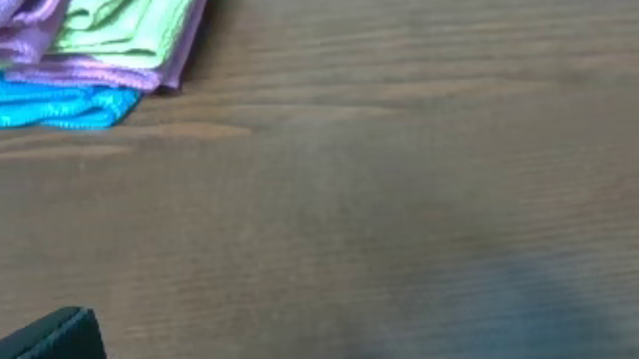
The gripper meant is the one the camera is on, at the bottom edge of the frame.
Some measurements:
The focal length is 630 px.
Approach-axis distance from fingertips to the green cloth @ column 131, row 4, please. Use inches.

9.4 in

Lateral offset direction of the green cloth @ column 131, row 4 relative to the TCP: left or right?

left

